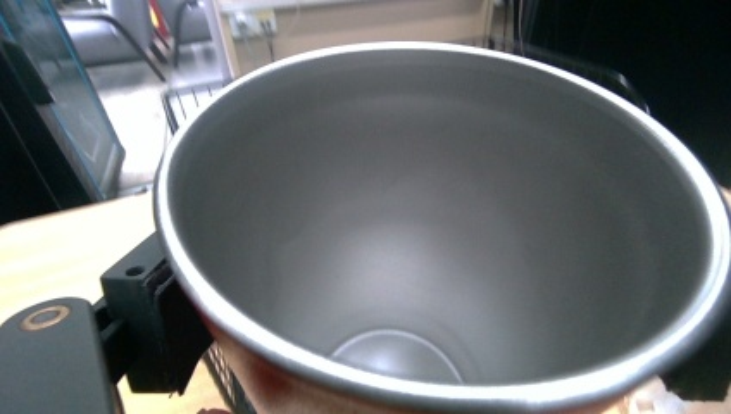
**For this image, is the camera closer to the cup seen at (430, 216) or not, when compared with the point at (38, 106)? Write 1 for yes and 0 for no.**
1

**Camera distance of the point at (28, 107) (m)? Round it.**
1.07 meters.

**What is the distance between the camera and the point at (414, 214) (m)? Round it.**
0.15 meters.

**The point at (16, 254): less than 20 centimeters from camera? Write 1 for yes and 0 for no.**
0

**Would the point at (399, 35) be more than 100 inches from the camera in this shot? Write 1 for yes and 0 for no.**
0

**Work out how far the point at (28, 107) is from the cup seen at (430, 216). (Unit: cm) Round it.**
138 centimeters.

